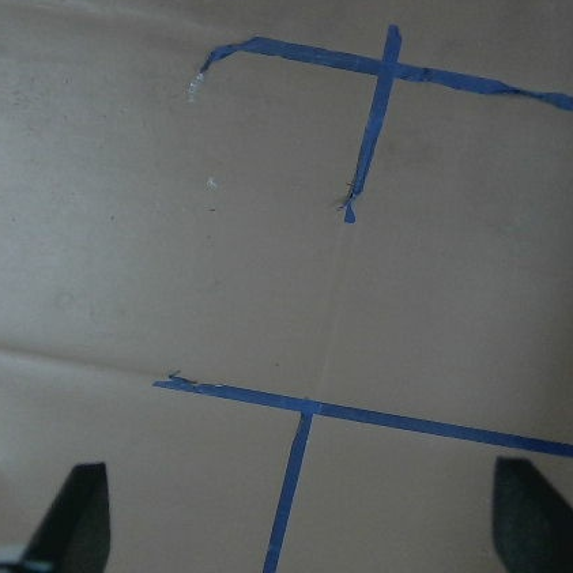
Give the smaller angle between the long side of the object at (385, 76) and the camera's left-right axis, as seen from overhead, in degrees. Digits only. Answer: 77
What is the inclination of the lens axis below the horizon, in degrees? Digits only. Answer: 72
